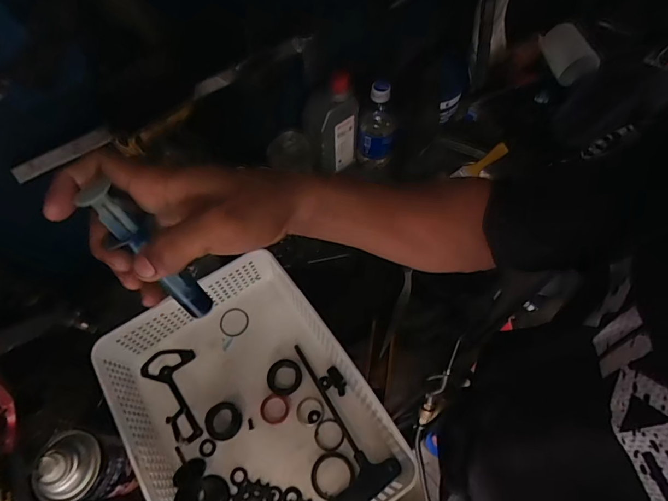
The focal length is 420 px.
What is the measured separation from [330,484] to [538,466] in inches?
10.60

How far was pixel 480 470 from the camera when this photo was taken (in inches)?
15.56

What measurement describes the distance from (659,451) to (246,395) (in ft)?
1.429

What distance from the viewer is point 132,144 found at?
404 mm

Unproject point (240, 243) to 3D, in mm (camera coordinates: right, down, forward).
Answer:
(-56, -4, 254)

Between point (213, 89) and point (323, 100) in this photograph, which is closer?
point (213, 89)

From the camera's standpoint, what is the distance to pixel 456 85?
30.71 inches

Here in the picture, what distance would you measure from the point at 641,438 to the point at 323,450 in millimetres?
365

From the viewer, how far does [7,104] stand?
0.394 metres

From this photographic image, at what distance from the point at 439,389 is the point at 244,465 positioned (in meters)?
0.268

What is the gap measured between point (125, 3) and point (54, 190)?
28.3 cm

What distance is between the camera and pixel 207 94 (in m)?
0.519

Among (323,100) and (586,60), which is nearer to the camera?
(323,100)

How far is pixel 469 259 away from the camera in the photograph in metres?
0.402

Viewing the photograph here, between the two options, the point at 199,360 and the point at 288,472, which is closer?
the point at 288,472

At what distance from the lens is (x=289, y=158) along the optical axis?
26.92 inches

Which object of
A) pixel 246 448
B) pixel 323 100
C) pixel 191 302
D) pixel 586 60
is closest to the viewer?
pixel 191 302

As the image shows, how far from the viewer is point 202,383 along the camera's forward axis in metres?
0.553

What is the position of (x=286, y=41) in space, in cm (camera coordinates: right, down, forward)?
(-6.1, -26.5, 53.7)

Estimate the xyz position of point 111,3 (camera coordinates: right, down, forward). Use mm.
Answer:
(-219, -243, 417)

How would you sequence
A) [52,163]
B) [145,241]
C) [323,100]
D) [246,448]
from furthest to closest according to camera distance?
[323,100], [246,448], [52,163], [145,241]

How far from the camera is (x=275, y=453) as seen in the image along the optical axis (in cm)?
51.0

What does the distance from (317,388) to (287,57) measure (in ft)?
1.420
